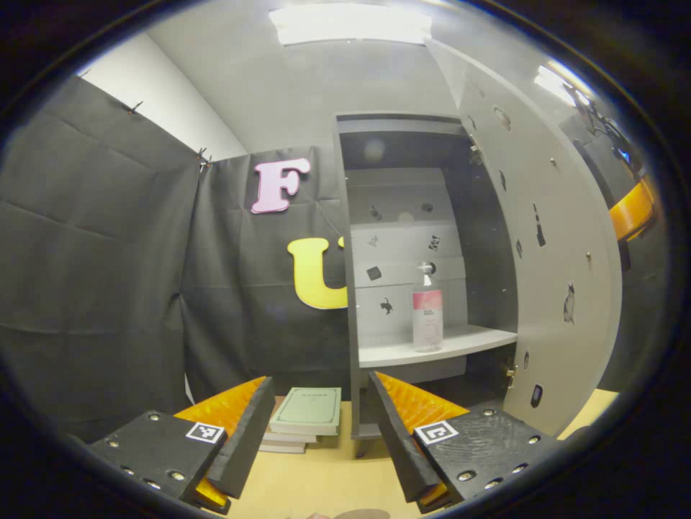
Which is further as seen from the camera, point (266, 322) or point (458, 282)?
point (266, 322)

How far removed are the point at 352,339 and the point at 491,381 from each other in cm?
44.8

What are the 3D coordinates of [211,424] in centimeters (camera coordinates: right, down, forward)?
(-5.9, 8.8, 6.6)

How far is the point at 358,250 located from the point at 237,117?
2.40 m

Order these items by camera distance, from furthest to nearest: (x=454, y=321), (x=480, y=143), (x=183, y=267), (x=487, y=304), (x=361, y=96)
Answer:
(x=361, y=96), (x=183, y=267), (x=454, y=321), (x=487, y=304), (x=480, y=143)

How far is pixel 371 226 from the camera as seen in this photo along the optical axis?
755 millimetres

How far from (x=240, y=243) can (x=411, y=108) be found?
7.553 ft

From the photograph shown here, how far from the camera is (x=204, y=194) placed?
1025 mm

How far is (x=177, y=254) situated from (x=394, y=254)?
94.6 centimetres

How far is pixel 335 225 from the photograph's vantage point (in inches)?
38.02

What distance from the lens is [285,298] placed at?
2.922ft

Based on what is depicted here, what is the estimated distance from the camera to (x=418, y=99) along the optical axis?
170.8cm

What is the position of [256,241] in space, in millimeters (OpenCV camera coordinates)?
(-392, -90, 960)

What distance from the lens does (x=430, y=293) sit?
1.423ft

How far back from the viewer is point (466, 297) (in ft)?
2.21

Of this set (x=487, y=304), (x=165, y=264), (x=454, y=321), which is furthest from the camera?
(x=165, y=264)

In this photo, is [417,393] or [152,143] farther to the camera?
[152,143]

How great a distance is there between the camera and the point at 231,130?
2.06 m

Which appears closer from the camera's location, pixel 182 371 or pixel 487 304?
pixel 487 304

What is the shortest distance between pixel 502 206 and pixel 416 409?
1.734 feet

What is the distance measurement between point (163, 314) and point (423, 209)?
3.735ft

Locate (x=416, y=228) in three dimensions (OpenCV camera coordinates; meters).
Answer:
(0.240, -0.119, 0.743)

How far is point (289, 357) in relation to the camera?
0.83 metres
